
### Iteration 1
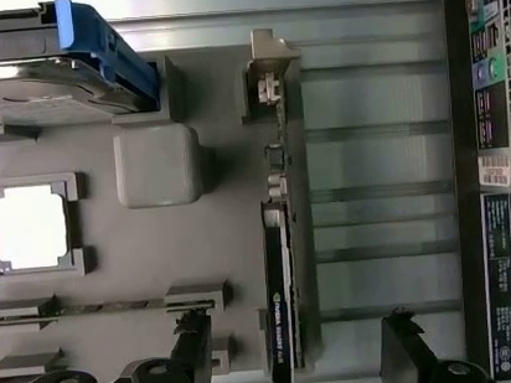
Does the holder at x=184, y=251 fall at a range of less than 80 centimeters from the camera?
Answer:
yep
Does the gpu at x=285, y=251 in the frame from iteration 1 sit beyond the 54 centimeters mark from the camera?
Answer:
nope
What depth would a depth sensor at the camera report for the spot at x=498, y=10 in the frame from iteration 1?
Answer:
25.9 centimeters

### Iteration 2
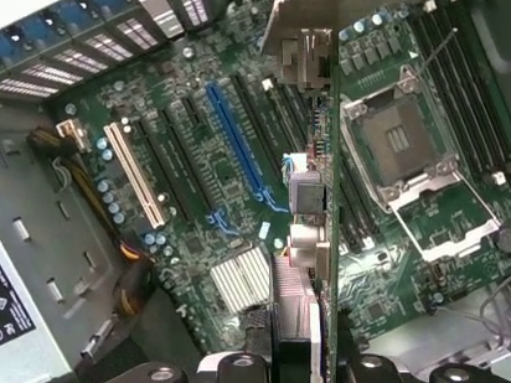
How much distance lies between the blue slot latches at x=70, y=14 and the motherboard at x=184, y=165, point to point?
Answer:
14.9 centimeters
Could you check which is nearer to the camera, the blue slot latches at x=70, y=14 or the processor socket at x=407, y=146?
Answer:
the blue slot latches
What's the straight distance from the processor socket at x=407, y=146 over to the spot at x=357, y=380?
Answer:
30.8 centimeters
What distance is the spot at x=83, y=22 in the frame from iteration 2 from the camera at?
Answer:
26.5 centimeters
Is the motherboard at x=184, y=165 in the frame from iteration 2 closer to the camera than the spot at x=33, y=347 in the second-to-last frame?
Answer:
nope
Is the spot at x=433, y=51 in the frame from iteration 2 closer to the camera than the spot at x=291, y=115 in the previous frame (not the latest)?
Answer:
nope
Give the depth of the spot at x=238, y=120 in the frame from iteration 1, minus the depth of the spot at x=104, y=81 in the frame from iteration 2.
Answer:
-6.4 centimeters
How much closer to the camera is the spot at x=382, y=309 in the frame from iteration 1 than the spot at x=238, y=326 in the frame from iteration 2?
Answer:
7.6 centimeters
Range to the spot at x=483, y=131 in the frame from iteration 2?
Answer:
38.2 centimeters
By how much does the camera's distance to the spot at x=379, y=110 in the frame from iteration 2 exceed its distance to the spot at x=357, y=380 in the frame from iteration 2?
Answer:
27.8 centimeters
